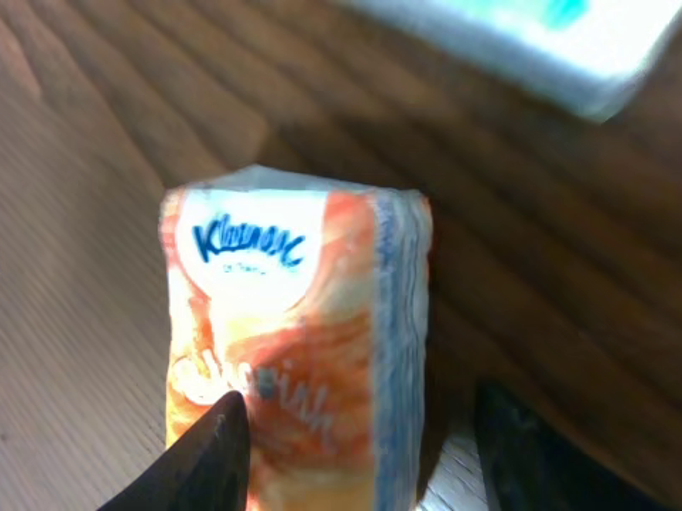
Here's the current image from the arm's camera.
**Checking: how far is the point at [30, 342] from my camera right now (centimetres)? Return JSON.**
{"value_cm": 16.4}

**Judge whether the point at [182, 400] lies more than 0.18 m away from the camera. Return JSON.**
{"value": false}

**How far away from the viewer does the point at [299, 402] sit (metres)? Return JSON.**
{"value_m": 0.087}

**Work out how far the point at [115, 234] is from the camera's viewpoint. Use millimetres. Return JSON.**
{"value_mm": 146}

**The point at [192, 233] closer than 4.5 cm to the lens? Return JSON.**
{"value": false}

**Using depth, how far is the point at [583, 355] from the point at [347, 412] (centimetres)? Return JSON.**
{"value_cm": 4.9}

